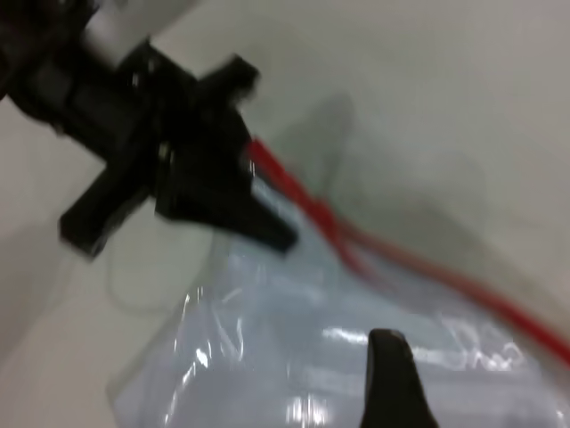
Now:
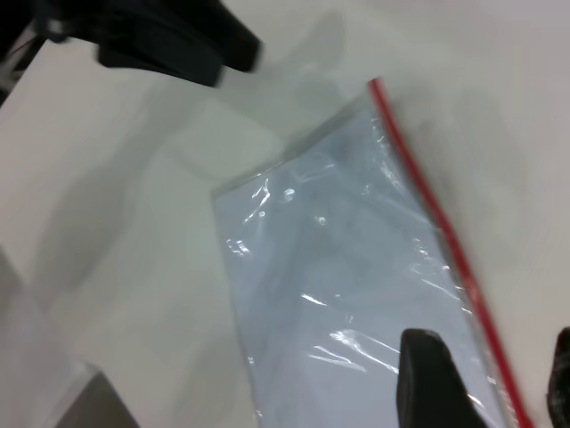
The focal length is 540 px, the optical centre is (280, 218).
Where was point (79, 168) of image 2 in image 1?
out of view
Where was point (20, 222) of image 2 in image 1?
out of view
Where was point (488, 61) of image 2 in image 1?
[567, 53]
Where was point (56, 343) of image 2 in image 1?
out of view
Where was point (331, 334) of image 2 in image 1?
out of view
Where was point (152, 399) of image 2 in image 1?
out of view
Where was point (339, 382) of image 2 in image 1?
out of view
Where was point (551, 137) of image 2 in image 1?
out of view
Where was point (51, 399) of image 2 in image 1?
out of view
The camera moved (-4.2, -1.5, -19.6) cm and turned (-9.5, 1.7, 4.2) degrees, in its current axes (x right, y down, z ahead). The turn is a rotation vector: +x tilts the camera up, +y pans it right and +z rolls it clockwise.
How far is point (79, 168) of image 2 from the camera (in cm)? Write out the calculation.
Same point in image 1: out of view, so can't triangulate
Depth by eye ≈ 70.3 cm
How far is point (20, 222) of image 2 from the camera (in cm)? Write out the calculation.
Same point in image 1: out of view, so can't triangulate
Depth by eye ≈ 73.3 cm
